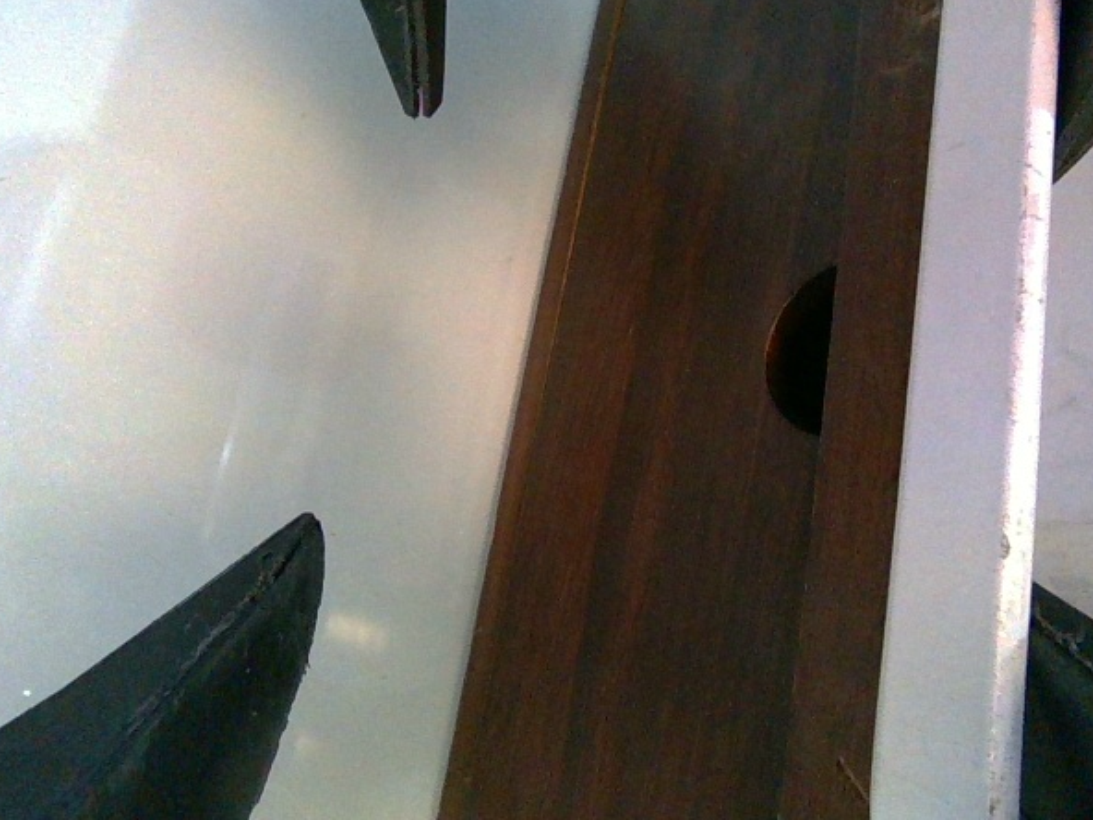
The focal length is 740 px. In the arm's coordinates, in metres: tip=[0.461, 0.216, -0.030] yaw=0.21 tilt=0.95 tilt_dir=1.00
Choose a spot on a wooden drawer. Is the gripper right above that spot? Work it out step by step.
Wooden drawer: pixel (678, 486)
Going straight down, the gripper lands at: (250, 496)
Error right in the picture: about 0.069 m
Error up in the picture: about 0.005 m
Picture right, in the arm's axes = (cos(yaw), sin(yaw)) = (cos(0.21), sin(0.21)) = (0.978, 0.208)
Picture up, in the arm's axes = (-sin(yaw), cos(yaw)) = (-0.208, 0.978)
Move = error right * picture right + error up * picture up = 0.069 * (0.978, 0.208) + 0.005 * (-0.208, 0.978) = (0.066, 0.019) m
New position = tip + move = (0.461, 0.216) + (0.066, 0.019) = (0.527, 0.235) m
Distance to move = sqrt(0.066^2 + 0.019^2) = 0.069 m
Lined up (within 0.02 m)? 0.069 >= 0.02, so no
